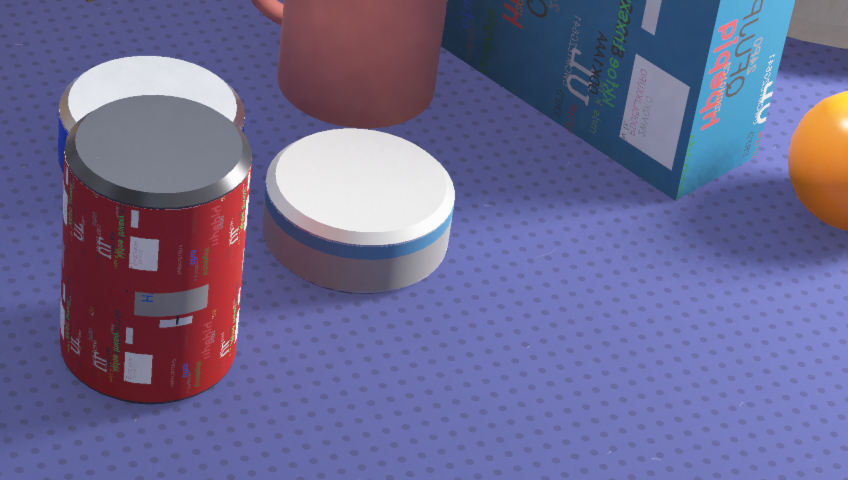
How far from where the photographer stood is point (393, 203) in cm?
105.0

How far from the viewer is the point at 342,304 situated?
1.046 metres

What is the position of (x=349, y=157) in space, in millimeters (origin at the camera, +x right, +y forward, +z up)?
(-34, 1073, 37)

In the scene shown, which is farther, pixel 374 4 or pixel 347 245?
pixel 374 4

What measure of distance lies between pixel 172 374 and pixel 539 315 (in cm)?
17.8

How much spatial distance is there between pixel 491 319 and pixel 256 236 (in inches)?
4.54

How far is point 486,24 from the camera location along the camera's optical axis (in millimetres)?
1184

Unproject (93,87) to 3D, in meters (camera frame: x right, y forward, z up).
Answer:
(-0.152, 1.094, 0.070)

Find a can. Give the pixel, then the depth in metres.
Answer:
(357, 211), 1.043 metres

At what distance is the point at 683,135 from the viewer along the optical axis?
1113 millimetres

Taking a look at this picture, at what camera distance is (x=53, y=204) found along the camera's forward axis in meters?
1.079

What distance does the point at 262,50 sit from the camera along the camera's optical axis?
3.924 feet

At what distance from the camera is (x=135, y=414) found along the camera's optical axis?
976mm

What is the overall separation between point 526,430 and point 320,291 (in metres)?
0.120

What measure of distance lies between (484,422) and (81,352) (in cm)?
17.0

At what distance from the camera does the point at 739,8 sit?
1080 mm

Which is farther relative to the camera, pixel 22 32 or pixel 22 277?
pixel 22 32

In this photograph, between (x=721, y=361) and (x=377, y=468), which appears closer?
(x=377, y=468)
